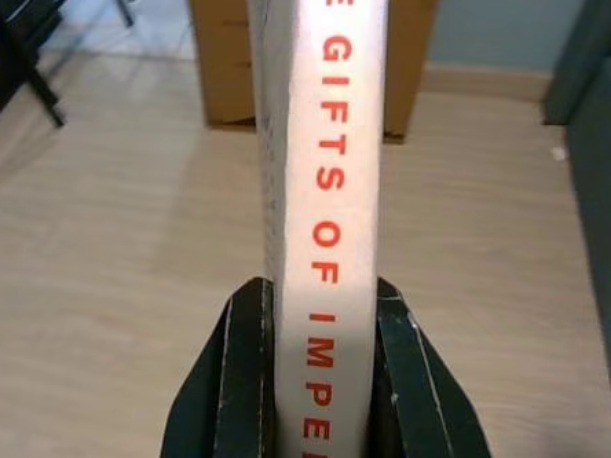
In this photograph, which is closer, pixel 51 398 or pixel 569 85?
pixel 51 398

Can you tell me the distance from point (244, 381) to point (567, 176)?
113.9 cm

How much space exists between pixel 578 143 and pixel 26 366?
3.413ft

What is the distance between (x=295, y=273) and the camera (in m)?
0.07

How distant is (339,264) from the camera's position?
0.221 ft

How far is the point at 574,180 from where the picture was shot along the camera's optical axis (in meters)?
1.07

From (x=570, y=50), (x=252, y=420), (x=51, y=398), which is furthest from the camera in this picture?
(x=570, y=50)

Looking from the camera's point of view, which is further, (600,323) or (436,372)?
(600,323)

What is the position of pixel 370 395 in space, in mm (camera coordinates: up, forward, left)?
(-21, 70, -8)

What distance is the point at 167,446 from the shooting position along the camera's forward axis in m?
0.06

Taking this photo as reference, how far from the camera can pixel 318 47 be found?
0.229 ft

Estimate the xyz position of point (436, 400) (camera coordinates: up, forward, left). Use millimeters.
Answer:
(-20, 67, -15)

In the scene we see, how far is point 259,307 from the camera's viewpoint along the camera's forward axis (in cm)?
8.1

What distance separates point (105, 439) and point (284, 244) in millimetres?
831

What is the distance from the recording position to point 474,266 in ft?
3.14

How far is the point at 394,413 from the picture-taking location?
65 millimetres

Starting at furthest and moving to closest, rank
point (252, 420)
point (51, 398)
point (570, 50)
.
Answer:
point (570, 50) → point (51, 398) → point (252, 420)

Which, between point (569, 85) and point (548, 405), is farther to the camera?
point (569, 85)

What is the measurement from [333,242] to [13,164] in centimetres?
118.9

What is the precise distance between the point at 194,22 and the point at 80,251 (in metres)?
0.44

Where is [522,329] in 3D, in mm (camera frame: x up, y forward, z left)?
(-157, 897, -337)

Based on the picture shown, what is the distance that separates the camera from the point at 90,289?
0.92 metres
